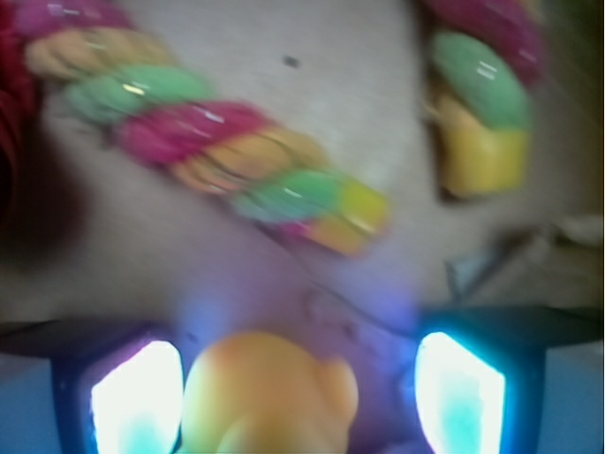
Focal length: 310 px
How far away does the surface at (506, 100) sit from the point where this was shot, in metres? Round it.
0.05
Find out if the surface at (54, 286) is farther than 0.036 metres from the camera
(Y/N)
Y
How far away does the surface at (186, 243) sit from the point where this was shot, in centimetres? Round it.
6
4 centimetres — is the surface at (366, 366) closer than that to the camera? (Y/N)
N
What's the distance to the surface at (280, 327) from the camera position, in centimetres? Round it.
6
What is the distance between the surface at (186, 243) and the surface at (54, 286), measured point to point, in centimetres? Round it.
3
